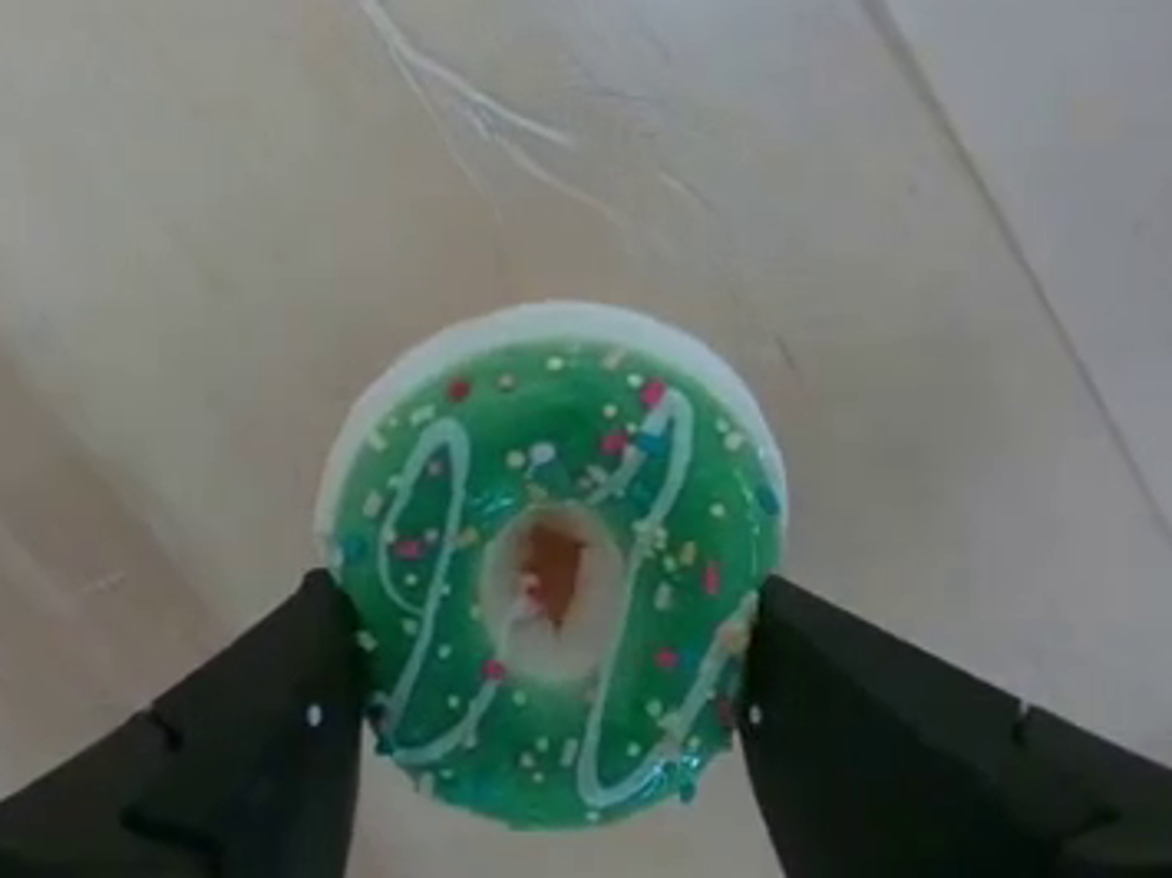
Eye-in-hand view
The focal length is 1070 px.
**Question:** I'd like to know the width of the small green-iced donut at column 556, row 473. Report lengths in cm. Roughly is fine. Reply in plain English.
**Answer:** A grasp on the small green-iced donut at column 556, row 473 requires a jaw opening of about 4 centimetres.

